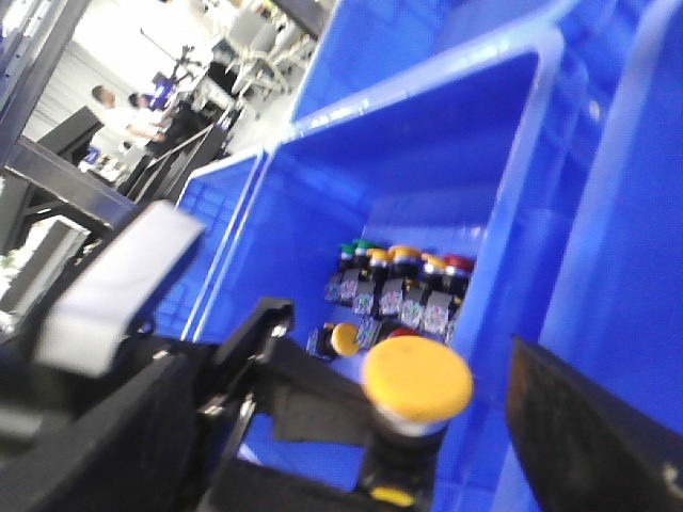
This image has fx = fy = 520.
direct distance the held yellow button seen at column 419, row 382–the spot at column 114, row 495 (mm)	93
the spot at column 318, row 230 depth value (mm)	625
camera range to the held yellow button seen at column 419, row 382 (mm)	154
